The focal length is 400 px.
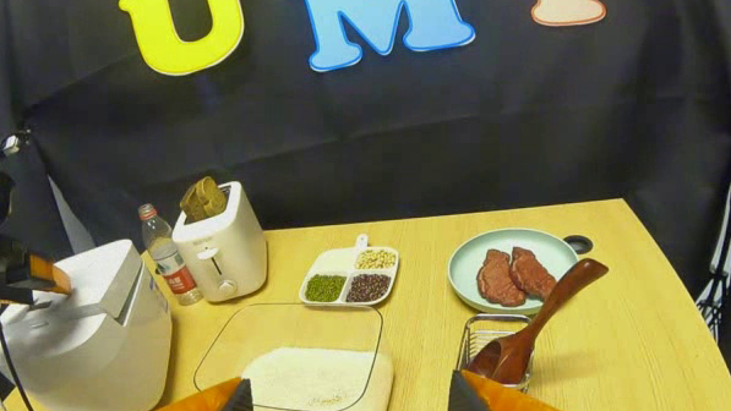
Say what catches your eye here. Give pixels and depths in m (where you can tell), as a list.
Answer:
- wooden spoon (539, 308)
- wire chopstick holder (496, 346)
- wooden table (637, 383): 0.329 m
- small bottle (168, 256): 0.634 m
- toaster (221, 248): 0.616 m
- rice cooker (92, 340): 0.357 m

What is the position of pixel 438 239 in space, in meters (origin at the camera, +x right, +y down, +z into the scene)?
(0.136, 0.070, 0.718)

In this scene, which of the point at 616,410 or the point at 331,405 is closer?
the point at 616,410

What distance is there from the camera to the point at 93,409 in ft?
1.176

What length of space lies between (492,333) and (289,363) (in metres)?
0.277

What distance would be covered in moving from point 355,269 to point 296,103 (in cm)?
42.8

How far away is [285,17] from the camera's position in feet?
2.403

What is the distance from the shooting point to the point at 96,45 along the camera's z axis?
0.775 m

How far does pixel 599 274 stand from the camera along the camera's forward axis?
311 millimetres

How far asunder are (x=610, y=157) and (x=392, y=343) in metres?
0.655

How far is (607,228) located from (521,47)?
42.9cm

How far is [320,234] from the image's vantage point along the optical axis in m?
0.836

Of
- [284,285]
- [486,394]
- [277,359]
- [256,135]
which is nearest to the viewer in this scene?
[486,394]

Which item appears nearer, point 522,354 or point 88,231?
point 522,354

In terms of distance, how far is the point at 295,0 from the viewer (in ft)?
2.339

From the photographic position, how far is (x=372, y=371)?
0.380 metres

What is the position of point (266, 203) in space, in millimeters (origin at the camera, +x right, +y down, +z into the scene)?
(-242, -6, 942)

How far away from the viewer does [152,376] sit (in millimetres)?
436
